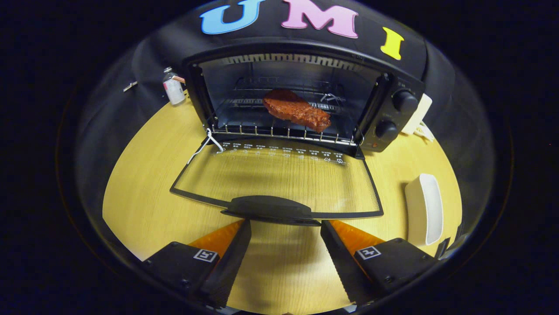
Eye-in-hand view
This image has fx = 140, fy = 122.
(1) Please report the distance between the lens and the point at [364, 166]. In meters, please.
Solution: 0.224
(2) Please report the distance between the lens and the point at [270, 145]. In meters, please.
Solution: 0.248
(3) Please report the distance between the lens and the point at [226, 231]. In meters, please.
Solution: 0.111
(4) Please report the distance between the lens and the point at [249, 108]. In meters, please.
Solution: 0.274
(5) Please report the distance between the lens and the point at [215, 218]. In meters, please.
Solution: 0.170
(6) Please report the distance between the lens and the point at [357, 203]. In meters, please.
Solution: 0.186
